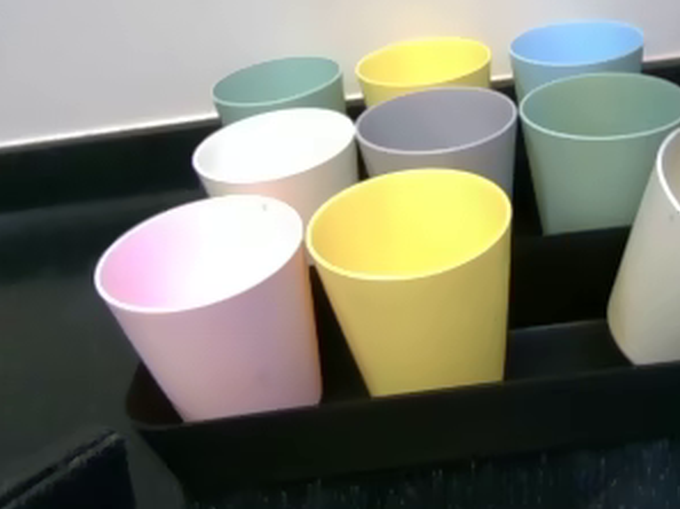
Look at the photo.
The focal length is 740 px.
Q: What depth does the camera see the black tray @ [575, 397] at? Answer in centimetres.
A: 26.2 centimetres
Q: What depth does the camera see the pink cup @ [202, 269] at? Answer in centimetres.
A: 28.8 centimetres
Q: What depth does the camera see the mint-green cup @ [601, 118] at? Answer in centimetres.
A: 37.0 centimetres
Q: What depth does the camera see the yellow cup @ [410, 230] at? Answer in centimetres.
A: 30.1 centimetres
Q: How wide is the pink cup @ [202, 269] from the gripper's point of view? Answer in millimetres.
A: 63 millimetres
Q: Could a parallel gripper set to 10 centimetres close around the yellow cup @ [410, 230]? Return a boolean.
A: True
